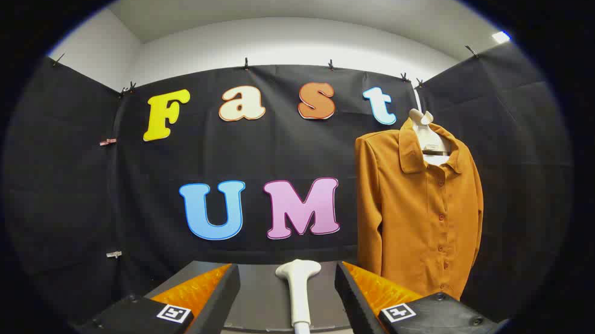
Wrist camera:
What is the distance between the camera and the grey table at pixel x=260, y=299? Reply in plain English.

Roughly 12.7 inches.

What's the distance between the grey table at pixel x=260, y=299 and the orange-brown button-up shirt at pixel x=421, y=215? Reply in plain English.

The distance is about 16.5 inches.

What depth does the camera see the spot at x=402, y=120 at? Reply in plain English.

Approximately 43.4 inches.

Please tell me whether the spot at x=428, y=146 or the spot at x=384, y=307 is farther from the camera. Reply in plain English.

The spot at x=428, y=146 is farther.

